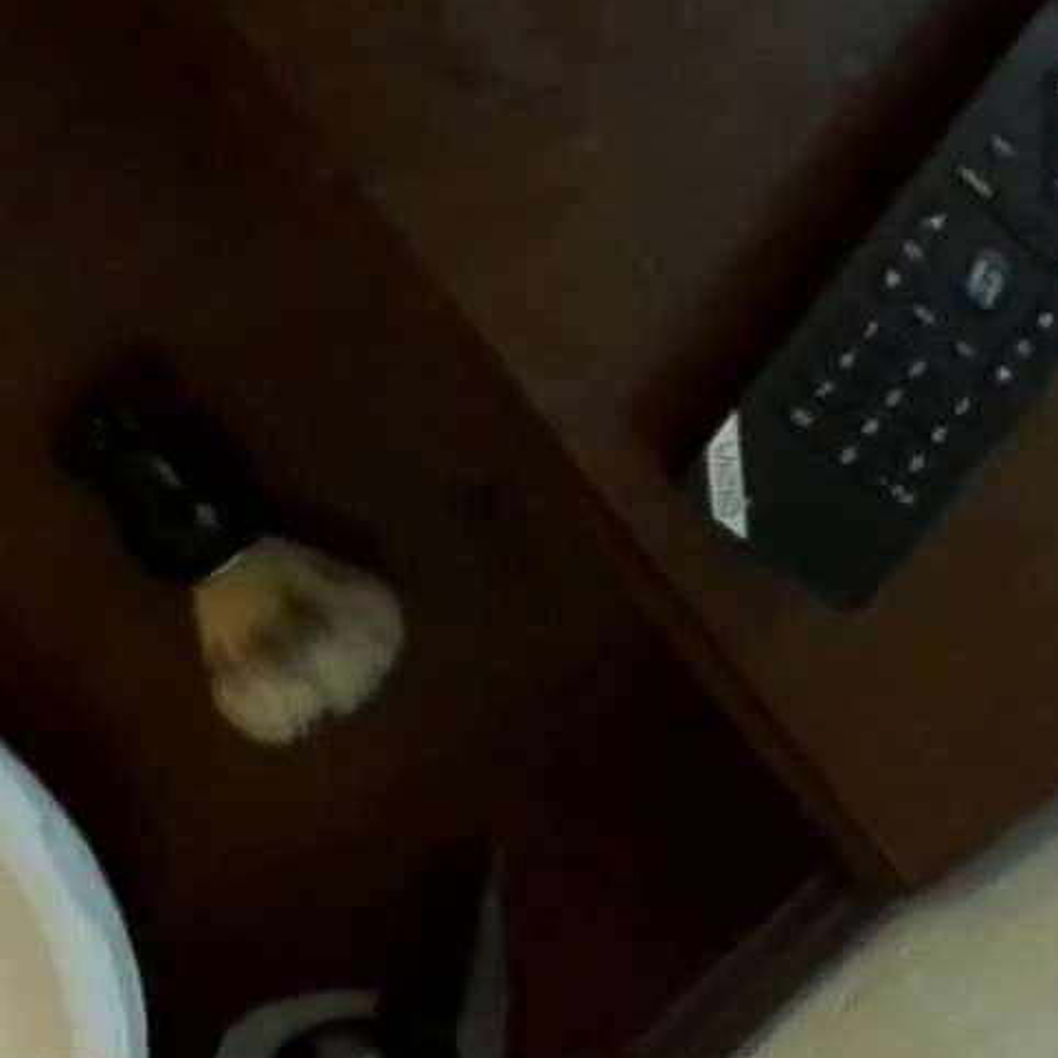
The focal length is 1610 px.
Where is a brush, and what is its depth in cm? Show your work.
Location: (295, 615)
Edge pixels: (73, 415), (357, 705)
Span in the image = √((357 - 73)² + (705 - 415)²) = 406 px
True span ≈ 10.8 cm
Depth = focal length × true span / span in the image = 1610 × 10.8 / 406 = 42.8 cm
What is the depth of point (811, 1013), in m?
0.454
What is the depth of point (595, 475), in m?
0.357
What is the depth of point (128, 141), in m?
0.422
